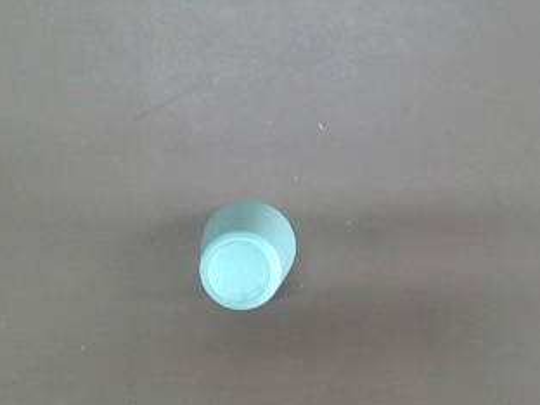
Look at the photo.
Along the camera's viewing axis, the mint cup at <248, 257> is 46 cm out.
The z-distance from the camera to the point at <179, 210> is 54 cm.
The camera sees the point at <78, 161> at a depth of 54 cm.
The point at <161, 56> and the mint cup at <248, 257> sit about 18 cm from each other.
The point at <378, 282> and the point at <78, 161> sit about 26 cm from each other.
The point at <161, 56> lies at roughly 52 cm from the camera.
